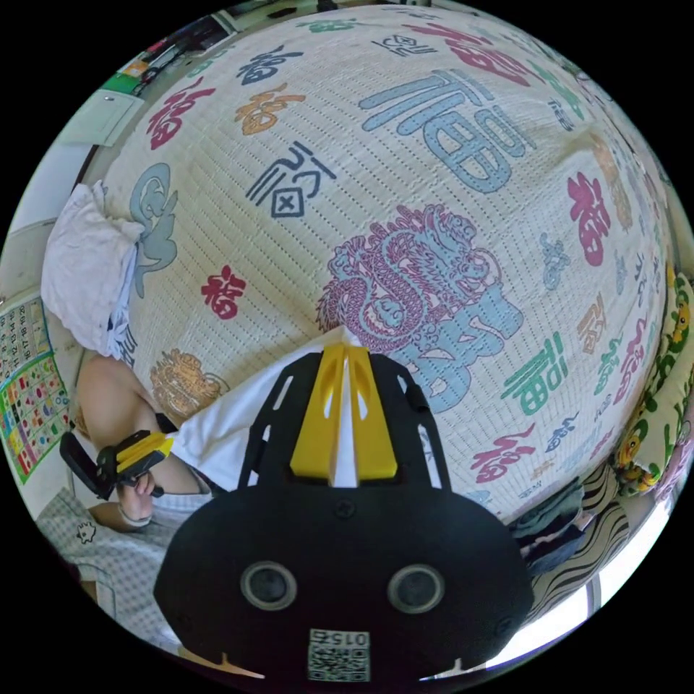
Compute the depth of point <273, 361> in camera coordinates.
Approximately 15.5 cm.
